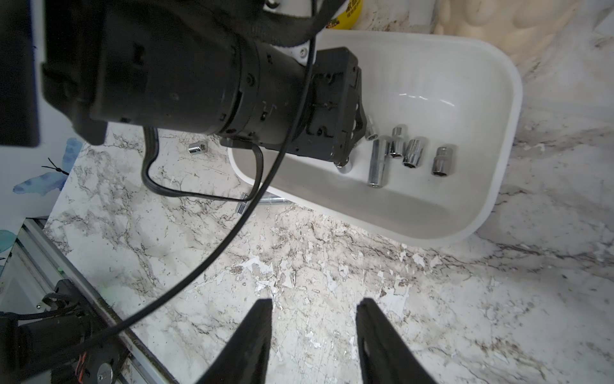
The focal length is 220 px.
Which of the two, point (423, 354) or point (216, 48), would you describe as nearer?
point (216, 48)

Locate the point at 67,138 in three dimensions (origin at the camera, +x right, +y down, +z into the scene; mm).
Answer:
(-535, -109, 477)

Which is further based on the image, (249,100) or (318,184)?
(318,184)

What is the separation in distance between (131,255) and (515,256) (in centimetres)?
49.4

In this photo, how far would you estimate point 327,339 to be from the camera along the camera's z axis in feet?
0.752

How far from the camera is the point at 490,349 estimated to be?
186 mm

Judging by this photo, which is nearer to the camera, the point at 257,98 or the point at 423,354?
the point at 257,98

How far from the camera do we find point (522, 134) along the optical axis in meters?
0.205

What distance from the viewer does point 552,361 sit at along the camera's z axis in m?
0.173

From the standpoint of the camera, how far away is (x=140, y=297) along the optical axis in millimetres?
324

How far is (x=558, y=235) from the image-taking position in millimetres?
184

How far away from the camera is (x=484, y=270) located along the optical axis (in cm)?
19.6

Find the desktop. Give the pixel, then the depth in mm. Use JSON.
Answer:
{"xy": [332, 266], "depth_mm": 240}

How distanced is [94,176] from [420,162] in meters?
0.561

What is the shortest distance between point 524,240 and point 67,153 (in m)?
0.793

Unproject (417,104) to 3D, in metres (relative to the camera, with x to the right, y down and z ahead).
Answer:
(0.120, -0.087, 0.235)

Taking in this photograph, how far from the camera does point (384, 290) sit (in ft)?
0.720

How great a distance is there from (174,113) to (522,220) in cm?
27.6
